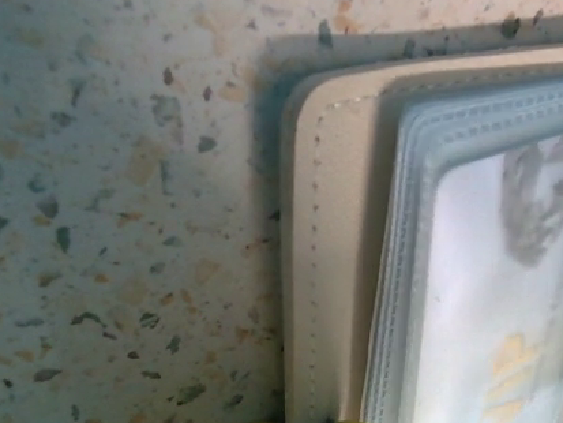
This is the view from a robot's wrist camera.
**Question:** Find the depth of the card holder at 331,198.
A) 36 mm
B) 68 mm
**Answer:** B) 68 mm

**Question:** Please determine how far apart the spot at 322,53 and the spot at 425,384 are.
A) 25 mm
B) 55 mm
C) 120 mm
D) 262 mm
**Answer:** B) 55 mm

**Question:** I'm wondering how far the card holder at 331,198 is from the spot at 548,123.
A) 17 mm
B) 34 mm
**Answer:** B) 34 mm

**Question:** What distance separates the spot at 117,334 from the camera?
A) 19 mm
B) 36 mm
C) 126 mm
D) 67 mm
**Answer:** D) 67 mm

